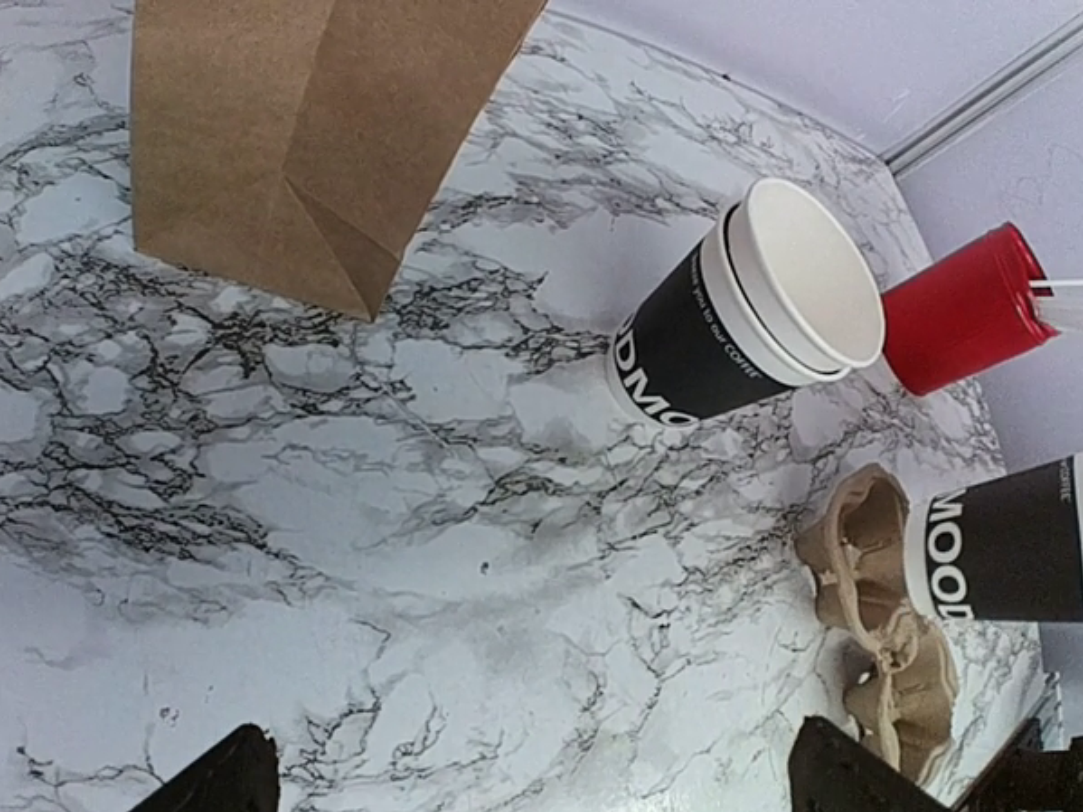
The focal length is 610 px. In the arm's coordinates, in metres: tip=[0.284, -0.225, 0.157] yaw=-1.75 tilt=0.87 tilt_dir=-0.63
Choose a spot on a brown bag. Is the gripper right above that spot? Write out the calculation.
Brown bag: at (301, 127)
Going straight down, the gripper lands at: (361, 697)
Offset right in the picture ≈ -0.054 m
Offset up in the picture ≈ 0.178 m
Picture right, in the arm's axes = (cos(yaw), sin(yaw)) = (cos(-1.75), sin(-1.75)) = (-0.178, -0.984)
Picture up, in the arm's axes = (-sin(yaw), cos(yaw)) = (0.984, -0.178)
Move = offset right × picture right + offset up × picture up = -0.054 × (-0.178, -0.984) + 0.178 × (0.984, -0.178) = (0.185, 0.021) m
Goal = tip + move = (0.284, -0.225) + (0.185, 0.021) = (0.469, -0.204) m
Distance to move = √(0.185² + 0.021²) = 0.186 m
Lined up (within 0.02 m)? 0.186 ≥ 0.02, so no
